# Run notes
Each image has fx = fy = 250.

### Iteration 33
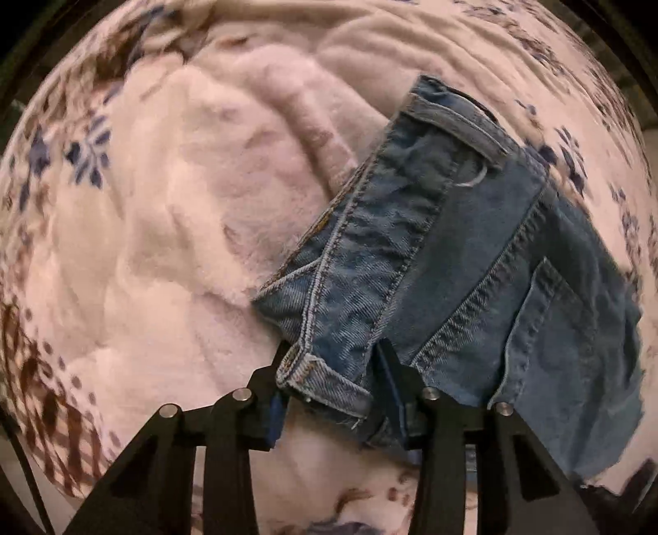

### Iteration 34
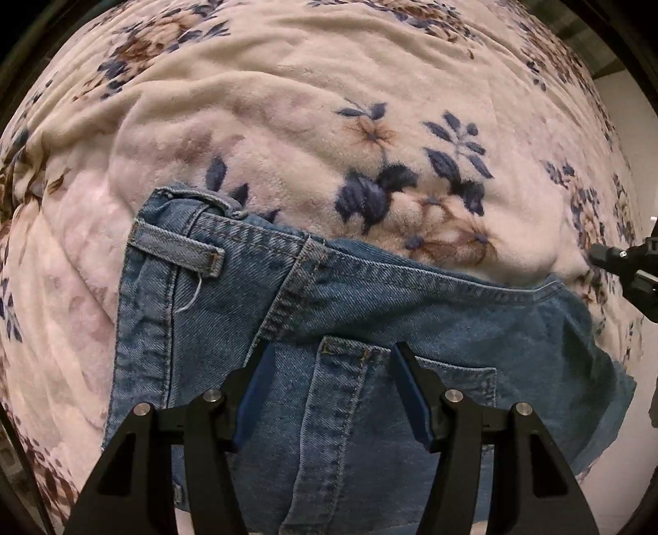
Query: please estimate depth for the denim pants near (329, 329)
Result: ~120 mm

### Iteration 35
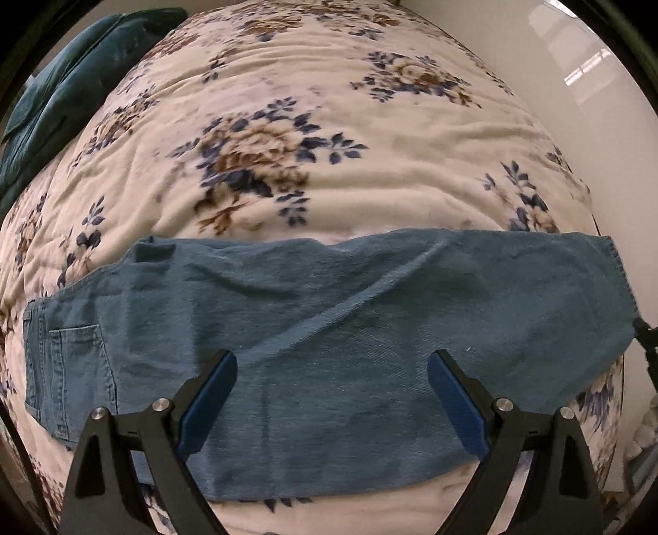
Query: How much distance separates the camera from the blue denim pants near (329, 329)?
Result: ~181 mm
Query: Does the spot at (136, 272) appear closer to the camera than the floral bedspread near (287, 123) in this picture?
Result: yes
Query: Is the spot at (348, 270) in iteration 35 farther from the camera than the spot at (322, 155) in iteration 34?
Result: yes

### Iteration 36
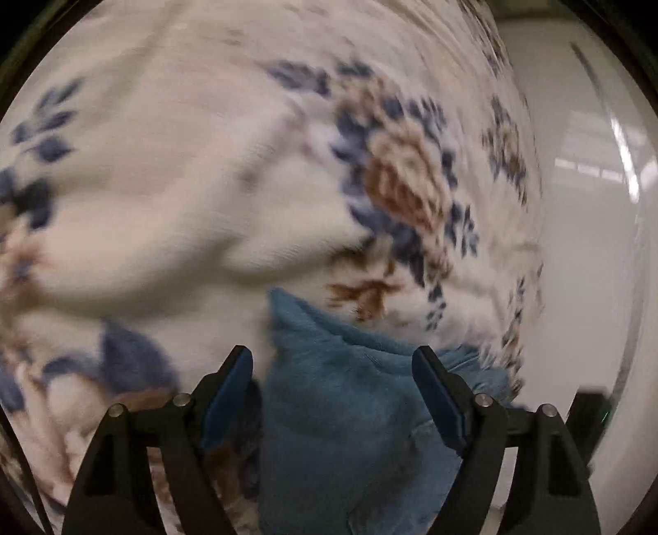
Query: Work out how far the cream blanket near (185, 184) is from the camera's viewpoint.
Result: ~100 mm
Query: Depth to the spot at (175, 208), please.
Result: ~99 mm
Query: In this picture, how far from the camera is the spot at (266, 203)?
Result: ~124 mm
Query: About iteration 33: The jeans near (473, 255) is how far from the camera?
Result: ~103 mm
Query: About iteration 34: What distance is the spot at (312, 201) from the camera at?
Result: ~133 mm
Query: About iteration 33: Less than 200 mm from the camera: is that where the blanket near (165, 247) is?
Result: yes
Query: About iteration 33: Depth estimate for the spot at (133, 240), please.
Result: ~118 mm
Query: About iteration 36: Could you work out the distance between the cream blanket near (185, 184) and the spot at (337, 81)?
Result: ~127 mm
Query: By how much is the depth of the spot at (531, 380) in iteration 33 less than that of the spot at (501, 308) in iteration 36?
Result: 195 mm
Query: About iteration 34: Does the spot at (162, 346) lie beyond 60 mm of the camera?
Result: yes
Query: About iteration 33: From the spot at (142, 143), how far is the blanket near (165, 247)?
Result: ~86 mm
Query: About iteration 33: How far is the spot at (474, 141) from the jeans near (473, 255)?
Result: ~56 mm
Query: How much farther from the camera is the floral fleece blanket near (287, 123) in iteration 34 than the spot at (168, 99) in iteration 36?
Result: 45 mm
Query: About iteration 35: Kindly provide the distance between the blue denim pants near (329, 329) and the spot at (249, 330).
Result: ~59 mm
